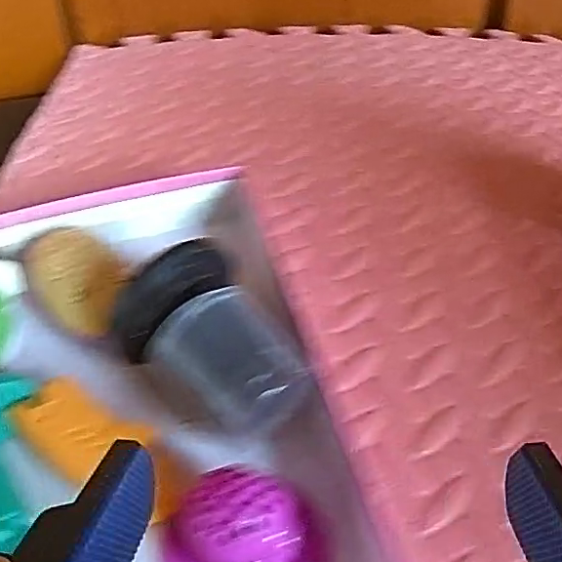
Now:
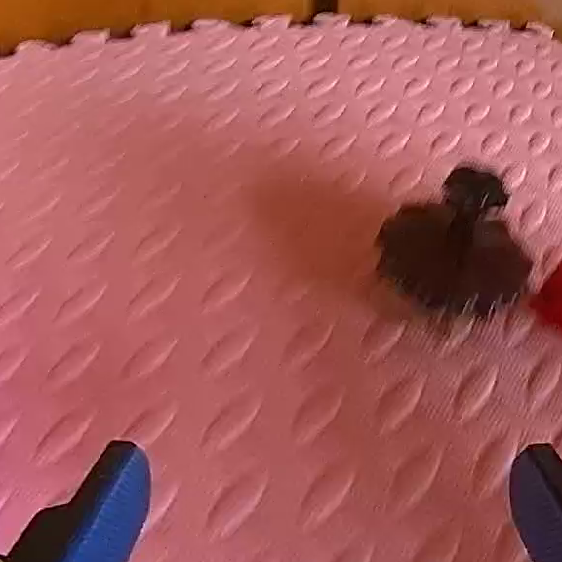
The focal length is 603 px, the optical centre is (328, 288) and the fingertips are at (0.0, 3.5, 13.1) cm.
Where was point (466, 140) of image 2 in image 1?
out of view
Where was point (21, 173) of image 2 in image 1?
[270, 125]
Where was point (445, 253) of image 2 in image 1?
out of view
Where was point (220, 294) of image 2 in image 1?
[465, 221]
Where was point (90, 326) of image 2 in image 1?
[367, 235]
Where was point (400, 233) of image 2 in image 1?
out of view
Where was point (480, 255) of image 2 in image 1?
out of view
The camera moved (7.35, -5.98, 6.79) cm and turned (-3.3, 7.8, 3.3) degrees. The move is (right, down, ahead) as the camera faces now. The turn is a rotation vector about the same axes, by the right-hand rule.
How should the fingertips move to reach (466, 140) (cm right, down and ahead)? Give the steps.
Match in image 1: out of view, so can't triangulate
Depth ≈ 34.3 cm
Right of the camera ≈ 8.2 cm
Down from the camera ≈ -8.7 cm
Offset = (right, down, depth) - fingertips = (8.2, -8.7, 34.3) - (0.0, 3.5, 13.1) = (8.2, -12.2, 21.2) cm
If I closed now, would that point be between the fingertips? no
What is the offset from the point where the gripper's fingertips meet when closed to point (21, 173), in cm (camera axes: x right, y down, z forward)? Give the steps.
Match in image 1: (270, 125)
Lens distortion: too large to triangulate
Depth ≈ 29.7 cm
Right of the camera ≈ -16.9 cm
Down from the camera ≈ -6.3 cm
Offset = (right, down, depth) - fingertips = (-16.9, -6.3, 29.7) - (0.0, 3.5, 13.1) = (-16.9, -9.8, 16.6) cm
If I closed now, would that point be between the fingertips? no
